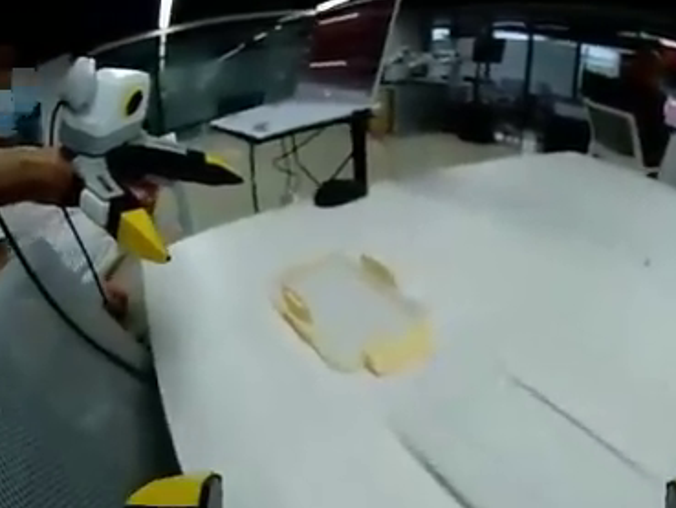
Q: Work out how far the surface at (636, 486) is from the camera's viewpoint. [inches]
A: around 6.4 inches
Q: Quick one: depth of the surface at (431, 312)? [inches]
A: around 14.4 inches
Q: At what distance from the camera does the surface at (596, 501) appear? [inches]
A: around 6.5 inches
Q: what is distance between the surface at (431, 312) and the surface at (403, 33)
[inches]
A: around 221.2 inches
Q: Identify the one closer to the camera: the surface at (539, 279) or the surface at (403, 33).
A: the surface at (539, 279)
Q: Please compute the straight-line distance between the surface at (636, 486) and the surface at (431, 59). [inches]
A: around 215.5 inches
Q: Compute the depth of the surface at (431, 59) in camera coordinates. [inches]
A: around 186.8 inches
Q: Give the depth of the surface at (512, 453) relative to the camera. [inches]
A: around 8.4 inches
